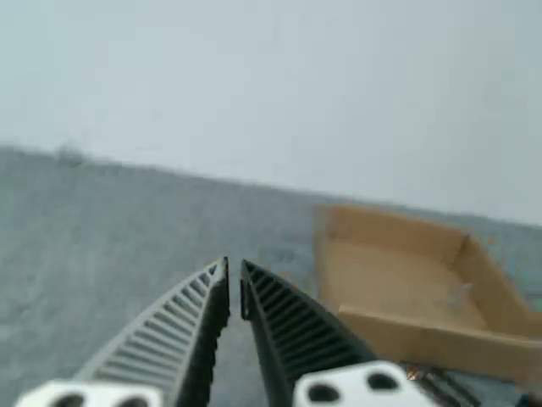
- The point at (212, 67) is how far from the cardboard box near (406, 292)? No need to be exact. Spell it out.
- Thirty centimetres.
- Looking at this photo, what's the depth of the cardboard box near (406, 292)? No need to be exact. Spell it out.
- Thirty-five centimetres.
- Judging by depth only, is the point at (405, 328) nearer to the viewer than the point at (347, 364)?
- No.
